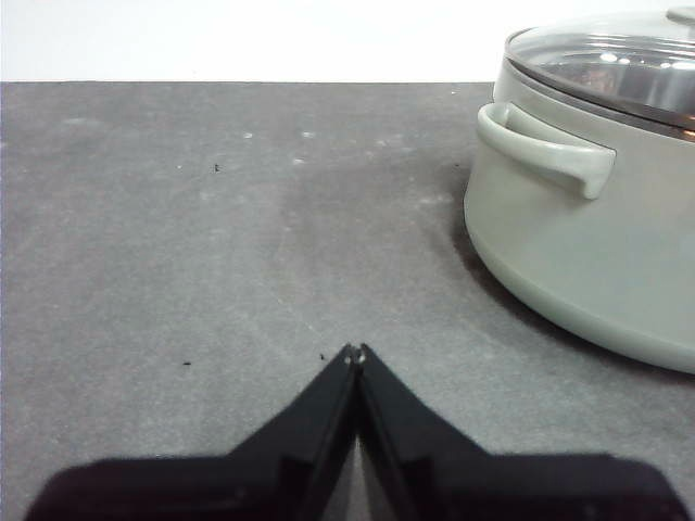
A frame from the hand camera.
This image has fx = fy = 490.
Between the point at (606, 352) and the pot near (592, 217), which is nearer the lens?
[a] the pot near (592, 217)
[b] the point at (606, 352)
[a] the pot near (592, 217)
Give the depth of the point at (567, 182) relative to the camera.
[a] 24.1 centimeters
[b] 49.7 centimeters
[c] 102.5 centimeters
[a] 24.1 centimeters
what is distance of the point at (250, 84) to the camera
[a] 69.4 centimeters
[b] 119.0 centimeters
[a] 69.4 centimeters
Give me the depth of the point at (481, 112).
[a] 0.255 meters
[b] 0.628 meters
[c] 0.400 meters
[a] 0.255 meters
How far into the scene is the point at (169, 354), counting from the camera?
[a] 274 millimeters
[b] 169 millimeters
[a] 274 millimeters
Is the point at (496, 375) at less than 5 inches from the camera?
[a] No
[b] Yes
[a] No
